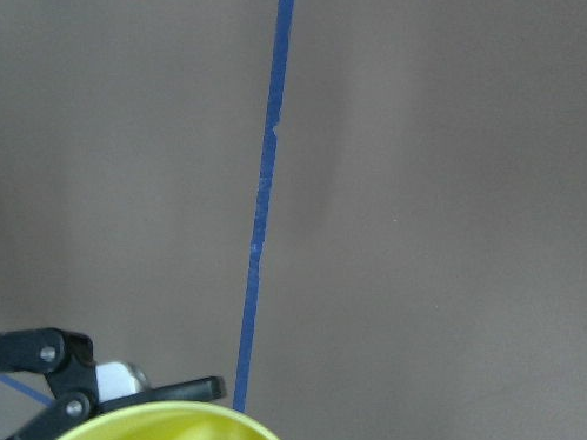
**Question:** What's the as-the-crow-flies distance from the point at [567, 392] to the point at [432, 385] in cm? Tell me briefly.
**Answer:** approx 7.3 centimeters

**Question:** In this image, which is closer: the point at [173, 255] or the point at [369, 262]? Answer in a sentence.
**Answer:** The point at [369, 262] is closest.

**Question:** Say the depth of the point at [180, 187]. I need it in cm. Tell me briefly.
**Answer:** About 37.8 centimeters.

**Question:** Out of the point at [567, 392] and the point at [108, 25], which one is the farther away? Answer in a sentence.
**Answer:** The point at [108, 25] lies farther out.

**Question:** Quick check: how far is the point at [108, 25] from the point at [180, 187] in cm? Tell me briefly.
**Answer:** Around 12.3 centimeters, point to point.

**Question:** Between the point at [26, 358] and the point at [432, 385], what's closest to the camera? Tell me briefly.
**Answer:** the point at [26, 358]

